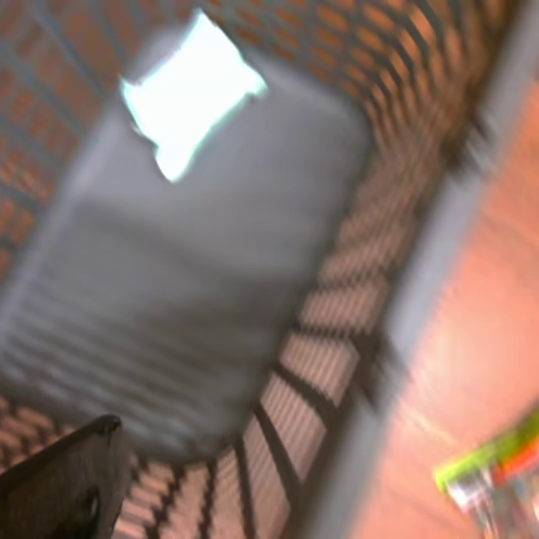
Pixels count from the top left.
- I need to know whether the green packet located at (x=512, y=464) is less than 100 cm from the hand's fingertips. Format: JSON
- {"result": true}
